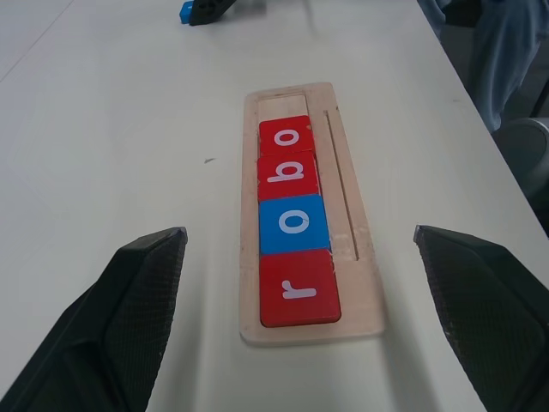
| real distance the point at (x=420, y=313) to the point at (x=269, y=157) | 0.097 m |
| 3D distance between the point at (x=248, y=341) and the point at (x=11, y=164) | 0.198 m |
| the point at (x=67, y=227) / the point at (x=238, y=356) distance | 0.116 m |
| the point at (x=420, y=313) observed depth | 0.123 m |
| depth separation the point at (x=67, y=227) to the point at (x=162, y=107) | 0.055 m |
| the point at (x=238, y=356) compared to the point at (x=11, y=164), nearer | the point at (x=238, y=356) |
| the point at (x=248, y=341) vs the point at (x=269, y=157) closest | the point at (x=248, y=341) |
